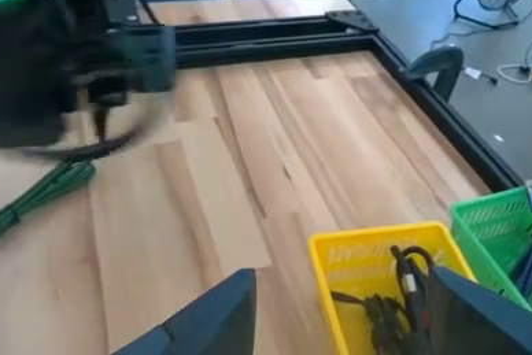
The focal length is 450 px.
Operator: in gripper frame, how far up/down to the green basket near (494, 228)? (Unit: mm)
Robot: down 100 millimetres
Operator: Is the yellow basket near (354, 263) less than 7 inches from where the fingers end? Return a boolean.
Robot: false
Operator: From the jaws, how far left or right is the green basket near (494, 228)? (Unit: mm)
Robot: right 160 millimetres
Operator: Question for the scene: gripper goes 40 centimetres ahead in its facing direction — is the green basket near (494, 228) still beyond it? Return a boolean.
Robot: false
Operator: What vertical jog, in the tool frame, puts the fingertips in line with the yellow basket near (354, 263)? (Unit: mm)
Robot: down 108 millimetres
